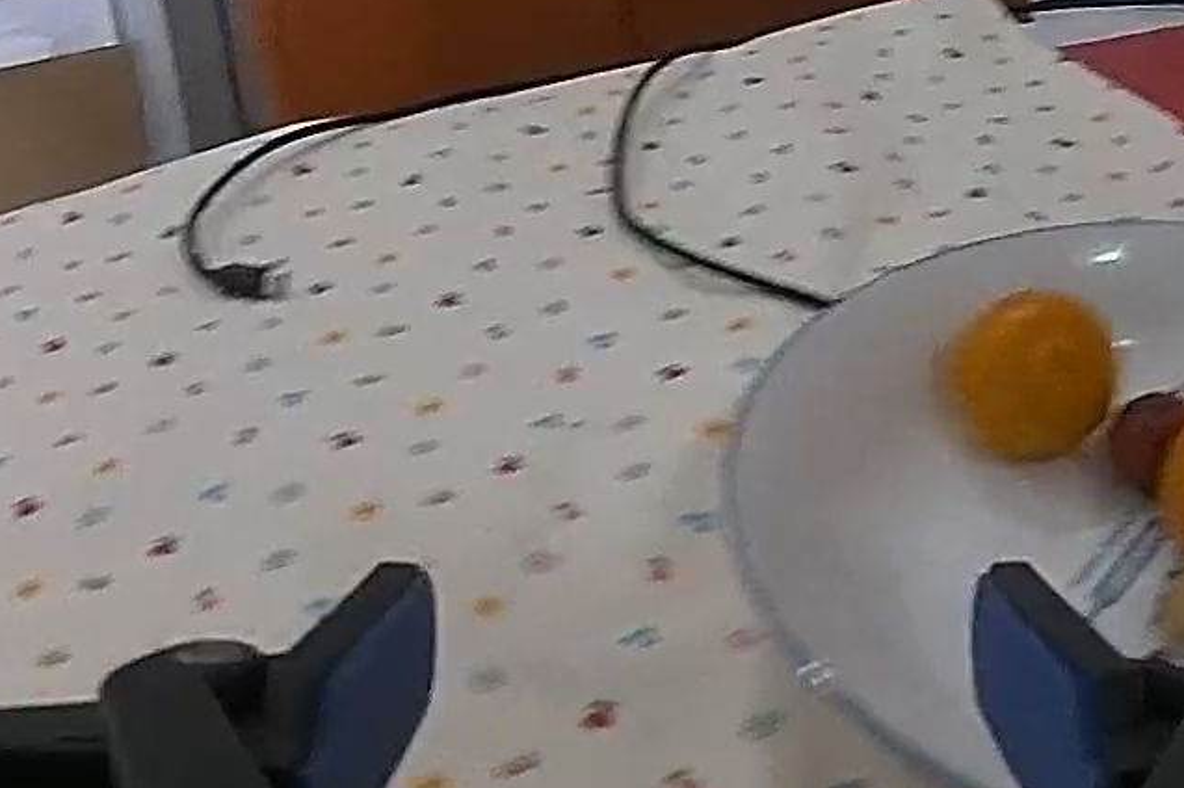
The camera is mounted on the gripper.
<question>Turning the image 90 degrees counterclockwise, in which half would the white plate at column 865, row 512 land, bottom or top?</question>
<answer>Top.</answer>
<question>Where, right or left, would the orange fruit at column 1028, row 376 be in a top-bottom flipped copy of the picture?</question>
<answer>Right.</answer>
